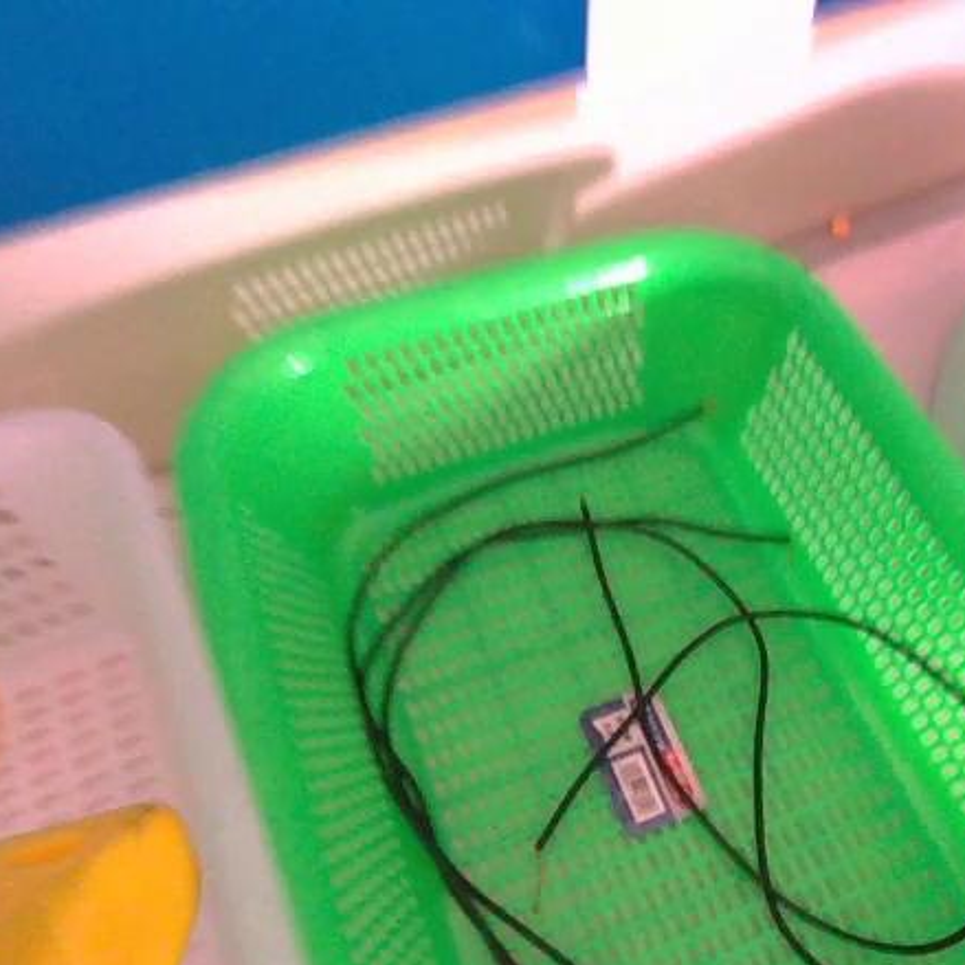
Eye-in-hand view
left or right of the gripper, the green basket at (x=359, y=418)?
left
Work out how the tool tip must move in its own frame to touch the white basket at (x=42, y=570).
left by 225 mm, down by 88 mm, forward by 222 mm
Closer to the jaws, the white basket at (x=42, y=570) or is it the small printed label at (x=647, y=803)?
the small printed label
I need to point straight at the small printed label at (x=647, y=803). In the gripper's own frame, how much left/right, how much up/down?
right by 11 mm, down by 175 mm
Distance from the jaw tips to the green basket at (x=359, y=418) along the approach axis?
280 mm
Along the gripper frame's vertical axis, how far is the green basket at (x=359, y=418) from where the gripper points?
down by 46 mm
